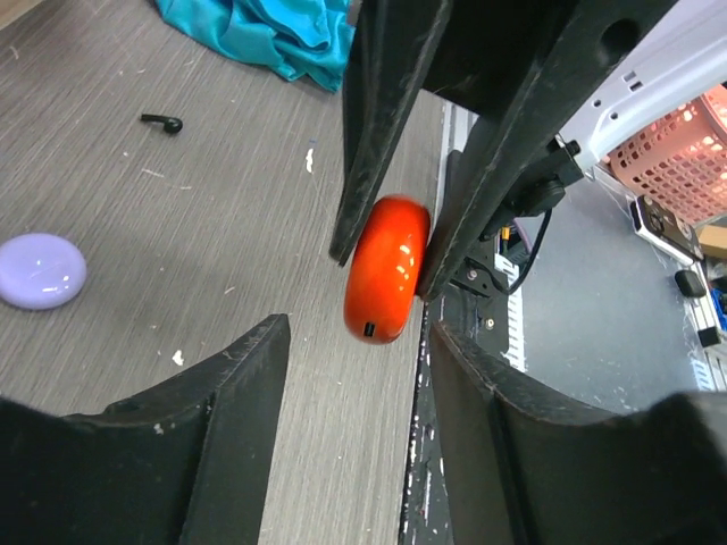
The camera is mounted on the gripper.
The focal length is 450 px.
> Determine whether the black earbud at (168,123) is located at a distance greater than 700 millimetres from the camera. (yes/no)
No
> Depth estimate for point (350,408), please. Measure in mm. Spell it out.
Three hundred forty-nine millimetres
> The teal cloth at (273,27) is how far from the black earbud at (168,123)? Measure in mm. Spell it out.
One hundred fifty-four millimetres
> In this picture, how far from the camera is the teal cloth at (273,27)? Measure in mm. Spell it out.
Four hundred thirty-eight millimetres
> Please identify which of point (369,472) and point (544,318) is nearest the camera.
Point (369,472)
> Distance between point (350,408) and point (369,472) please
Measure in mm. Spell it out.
Forty-nine millimetres
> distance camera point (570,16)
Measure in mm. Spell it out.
Ninety-nine millimetres
